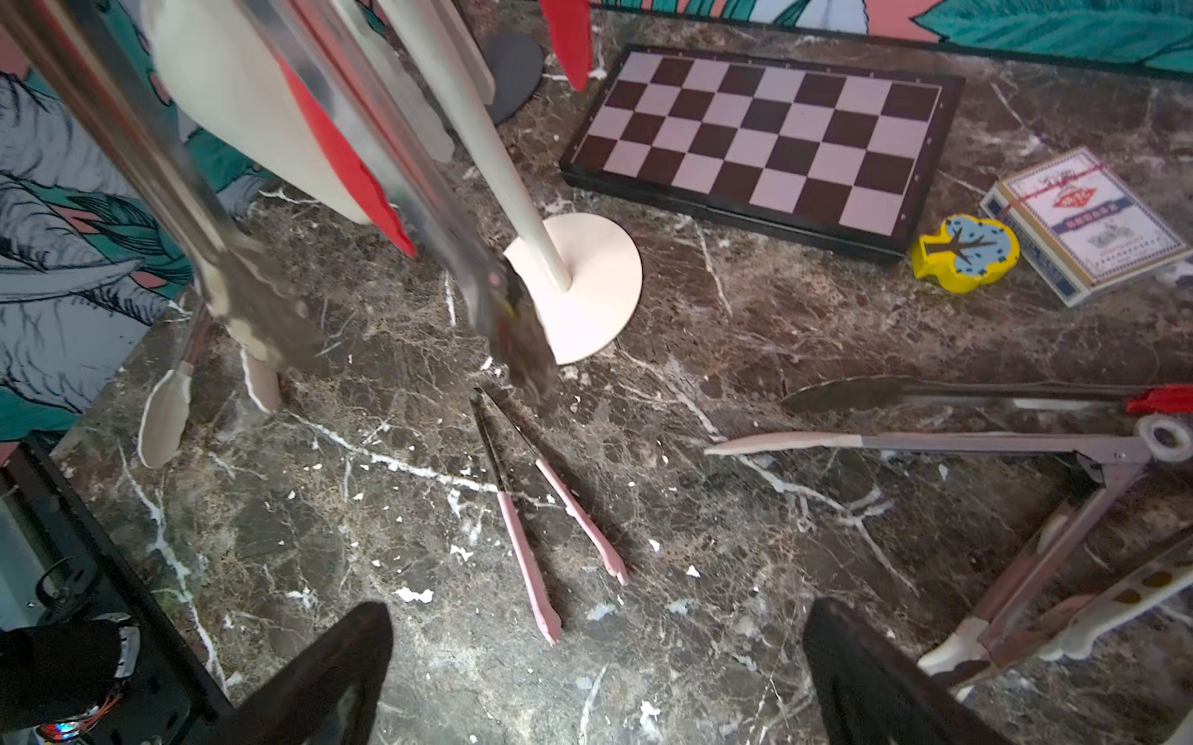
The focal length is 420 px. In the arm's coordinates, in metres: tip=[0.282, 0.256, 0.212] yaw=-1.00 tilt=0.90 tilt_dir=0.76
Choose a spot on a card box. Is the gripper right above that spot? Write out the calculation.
Card box: at (1085, 226)
Where the gripper would land: (664, 596)
Gap right in the picture ~ 0.281 m
Gap up in the picture ~ 0.204 m
Picture right, in the arm's axes = (cos(yaw), sin(yaw)) = (cos(-1.00), sin(-1.00)) = (0.540, -0.841)
Picture up, in the arm's axes = (-sin(yaw), cos(yaw)) = (0.841, 0.540)
Move = gap right * picture right + gap up * picture up = 0.281 * (0.540, -0.841) + 0.204 * (0.841, 0.540) = (0.323, -0.126) m
Goal = tip + move = (0.282, 0.256) + (0.323, -0.126) = (0.605, 0.130) m
Length of the move = sqrt(0.323**2 + (-0.126)**2) = 0.347 m
Lined up (within 0.02 m)? 0.347 >= 0.02, so no
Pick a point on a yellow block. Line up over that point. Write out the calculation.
Yellow block: at (964, 254)
Where the gripper would land: (664, 596)
Gap right in the picture ~ 0.215 m
Gap up in the picture ~ 0.198 m
Picture right, in the arm's axes = (cos(yaw), sin(yaw)) = (cos(-1.00), sin(-1.00)) = (0.540, -0.841)
Picture up, in the arm's axes = (-sin(yaw), cos(yaw)) = (0.841, 0.540)
Move = gap right * picture right + gap up * picture up = 0.215 * (0.540, -0.841) + 0.198 * (0.841, 0.540) = (0.283, -0.074) m
Goal = tip + move = (0.282, 0.256) + (0.283, -0.074) = (0.565, 0.182) m
Length of the move = sqrt(0.283**2 + (-0.074)**2) = 0.293 m
Lined up to begin with (within 0.02 m)? 0.293 >= 0.02, so no
